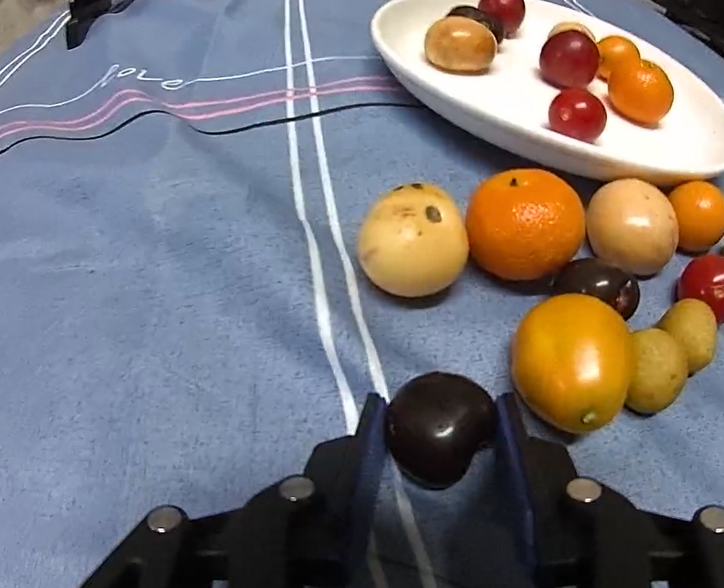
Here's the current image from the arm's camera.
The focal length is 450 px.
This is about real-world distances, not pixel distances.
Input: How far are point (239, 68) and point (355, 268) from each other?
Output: approx. 195 mm
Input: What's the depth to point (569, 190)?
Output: approx. 147 mm
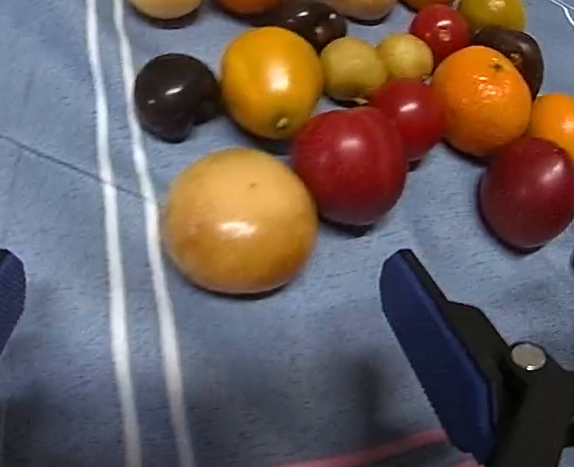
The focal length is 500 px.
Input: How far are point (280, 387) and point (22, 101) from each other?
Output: approx. 136 mm
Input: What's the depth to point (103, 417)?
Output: approx. 122 mm
